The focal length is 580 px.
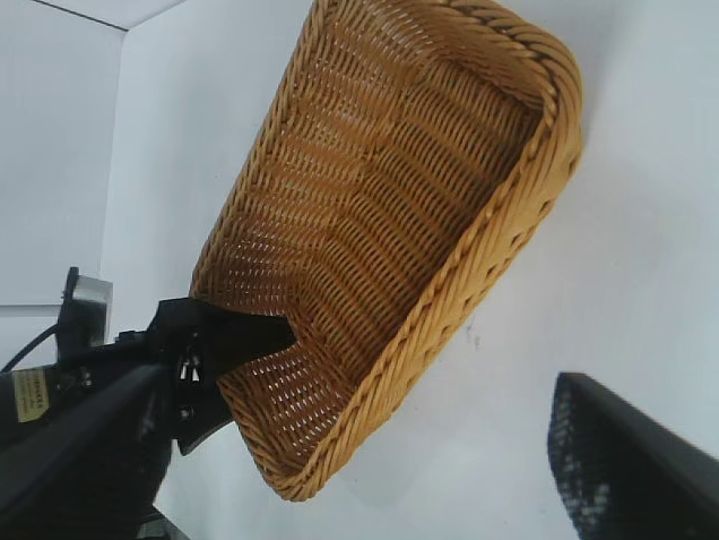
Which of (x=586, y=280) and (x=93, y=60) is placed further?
(x=93, y=60)

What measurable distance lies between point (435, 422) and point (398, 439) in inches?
1.33

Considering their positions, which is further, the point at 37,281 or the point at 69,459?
the point at 37,281

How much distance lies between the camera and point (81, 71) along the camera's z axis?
0.735m

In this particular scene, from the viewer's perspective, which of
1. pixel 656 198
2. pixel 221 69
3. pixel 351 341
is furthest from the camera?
pixel 221 69

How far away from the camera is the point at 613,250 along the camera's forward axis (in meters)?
0.287

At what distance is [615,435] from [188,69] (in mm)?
601

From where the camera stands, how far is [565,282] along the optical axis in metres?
0.302

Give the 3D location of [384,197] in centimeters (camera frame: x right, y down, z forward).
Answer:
(1.7, -4.9, 39.0)

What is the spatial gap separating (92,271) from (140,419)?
75.0 cm

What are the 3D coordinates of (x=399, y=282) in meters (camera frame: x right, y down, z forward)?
(0.026, 0.008, 0.377)

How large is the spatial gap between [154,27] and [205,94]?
158 millimetres

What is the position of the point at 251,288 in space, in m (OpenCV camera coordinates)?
(-0.079, 0.013, 0.423)

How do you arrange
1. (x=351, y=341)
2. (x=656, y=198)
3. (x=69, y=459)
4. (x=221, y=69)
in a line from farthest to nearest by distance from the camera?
(x=221, y=69) → (x=351, y=341) → (x=656, y=198) → (x=69, y=459)

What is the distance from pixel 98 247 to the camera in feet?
2.563

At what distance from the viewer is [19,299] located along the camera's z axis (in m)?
0.733

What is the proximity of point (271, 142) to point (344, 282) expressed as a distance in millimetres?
111

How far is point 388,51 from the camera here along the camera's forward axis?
0.359 meters

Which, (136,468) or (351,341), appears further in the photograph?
(351,341)

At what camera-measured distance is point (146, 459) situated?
109mm

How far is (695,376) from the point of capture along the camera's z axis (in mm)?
259

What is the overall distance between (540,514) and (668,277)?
13.8 cm

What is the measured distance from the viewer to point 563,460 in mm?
115
